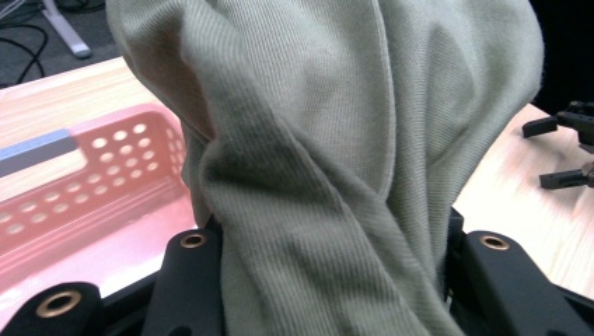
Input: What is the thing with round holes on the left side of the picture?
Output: A pink plastic basket
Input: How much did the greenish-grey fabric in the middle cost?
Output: I can't tell the fabric's price from a photo.
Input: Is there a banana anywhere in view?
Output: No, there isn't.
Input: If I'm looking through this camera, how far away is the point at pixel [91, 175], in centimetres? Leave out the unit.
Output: 24.4
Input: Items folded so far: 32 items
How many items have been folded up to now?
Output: So far, 32 items have been folded.
